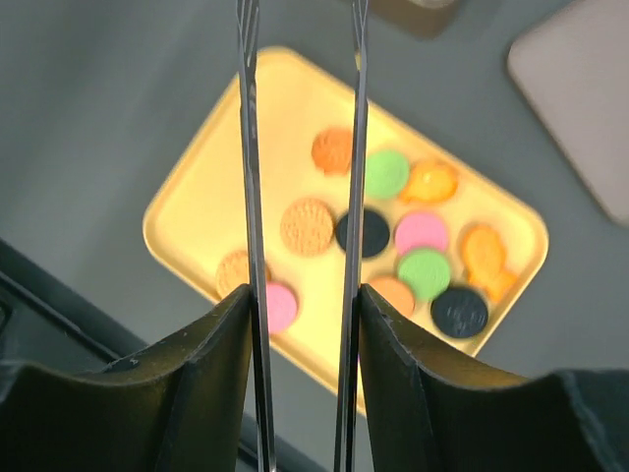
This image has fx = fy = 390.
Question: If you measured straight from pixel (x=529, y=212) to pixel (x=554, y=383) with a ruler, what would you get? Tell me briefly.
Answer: They're about 323 mm apart.

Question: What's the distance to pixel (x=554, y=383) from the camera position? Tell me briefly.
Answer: 35 mm, roughly.

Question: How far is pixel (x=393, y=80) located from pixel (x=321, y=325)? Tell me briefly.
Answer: Straight line: 228 mm.

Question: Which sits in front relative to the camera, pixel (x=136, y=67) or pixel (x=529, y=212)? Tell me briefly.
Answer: Pixel (x=529, y=212).

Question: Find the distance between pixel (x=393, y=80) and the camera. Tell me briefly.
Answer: About 340 mm from the camera.

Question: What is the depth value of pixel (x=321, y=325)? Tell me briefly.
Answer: The camera is 344 mm from pixel (x=321, y=325).

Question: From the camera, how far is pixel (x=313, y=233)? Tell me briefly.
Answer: Approximately 334 mm.

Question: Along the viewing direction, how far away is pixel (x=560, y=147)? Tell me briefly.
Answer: 318 mm from the camera.

